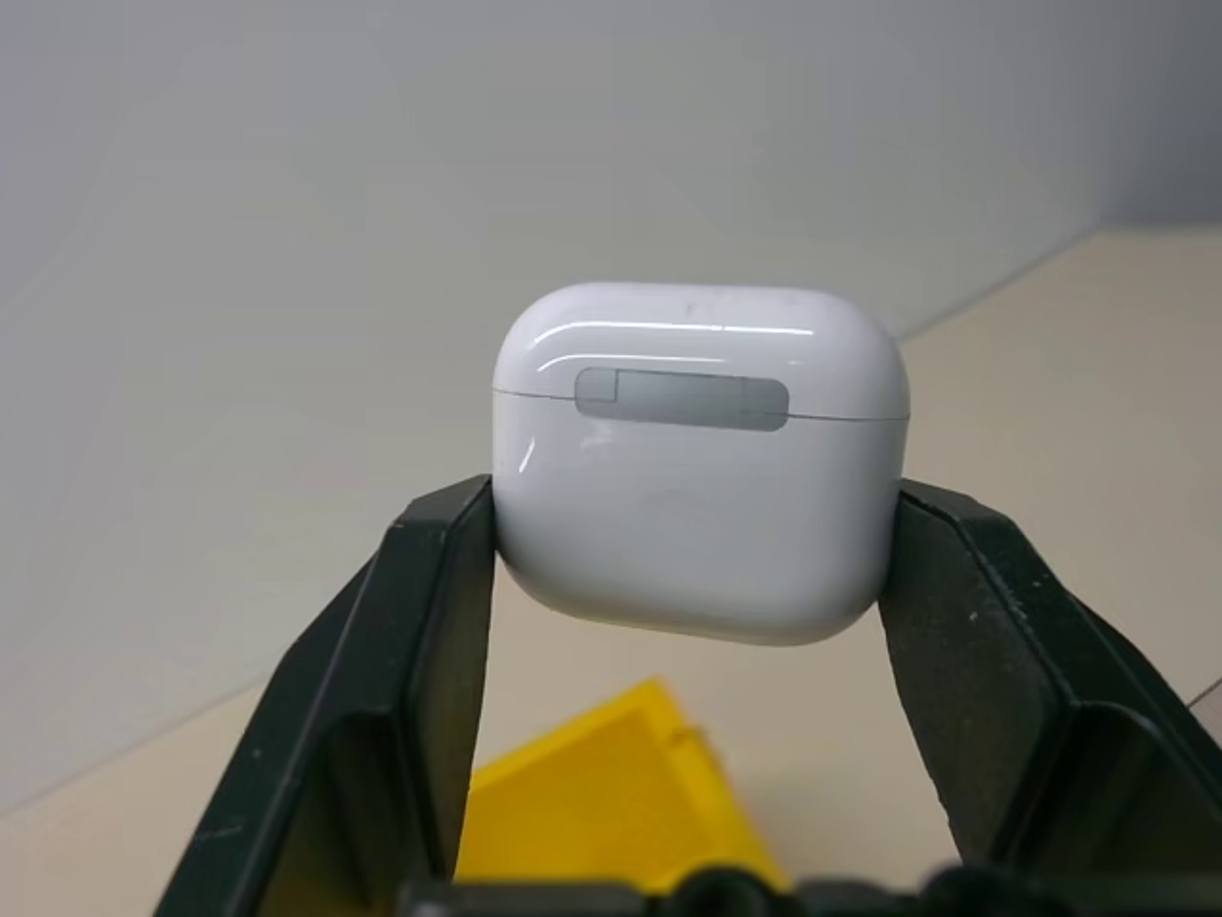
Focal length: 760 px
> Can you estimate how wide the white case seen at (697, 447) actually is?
Approx. 48 millimetres.
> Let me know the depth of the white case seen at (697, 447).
Approx. 87 millimetres.
